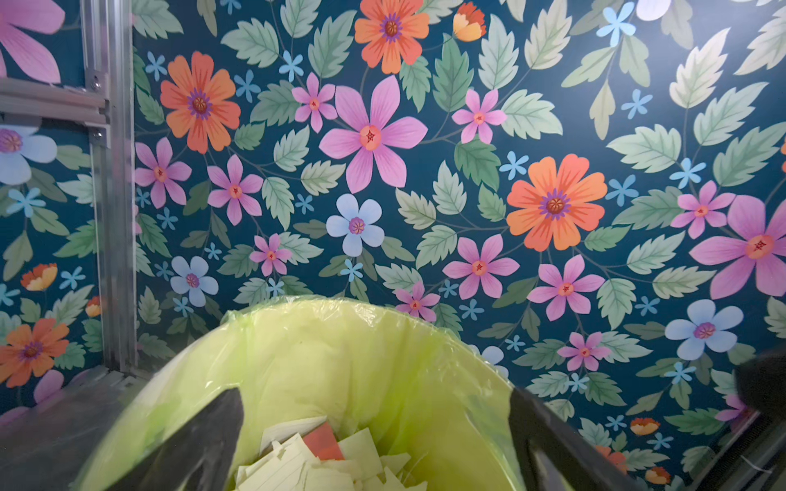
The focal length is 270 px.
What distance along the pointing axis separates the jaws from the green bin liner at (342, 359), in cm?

14.8 cm

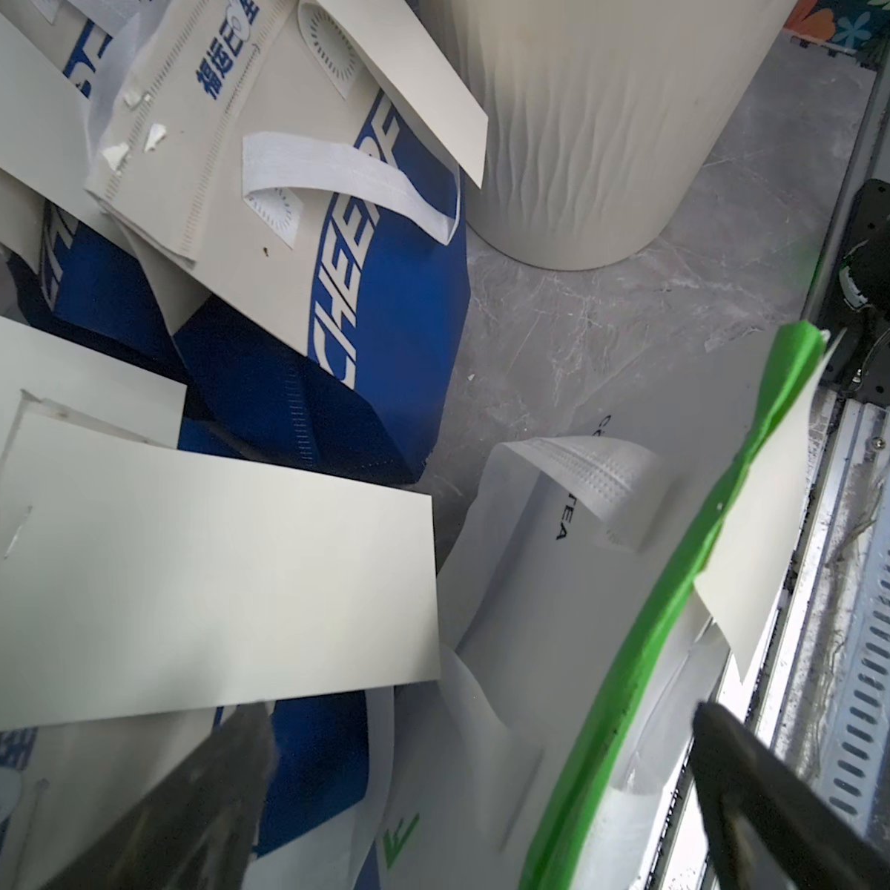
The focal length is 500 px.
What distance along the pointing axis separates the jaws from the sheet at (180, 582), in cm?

5.5 cm

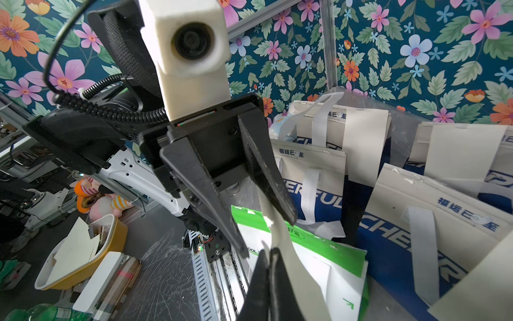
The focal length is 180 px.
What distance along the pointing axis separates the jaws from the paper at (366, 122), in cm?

24.6 cm

